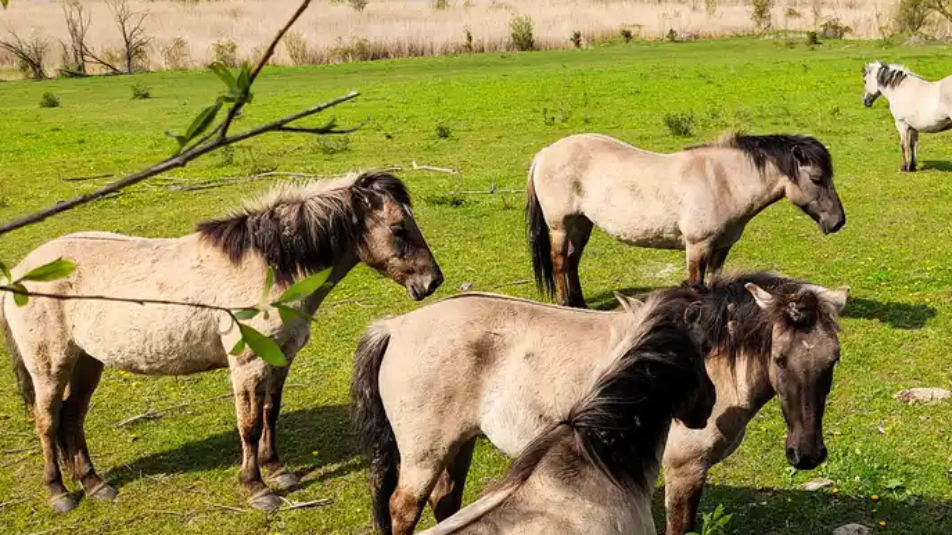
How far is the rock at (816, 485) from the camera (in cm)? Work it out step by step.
Endpoints: (798, 487), (834, 483)
True size ≈ 24.3 cm
Apparent size = √((834 − 798)² + (487 − 483)²) = 36 px
Focal length ≈ 880 px
Depth = focal length × true size / apparent size = 880 × 24.3 / 36 = 594.0 cm
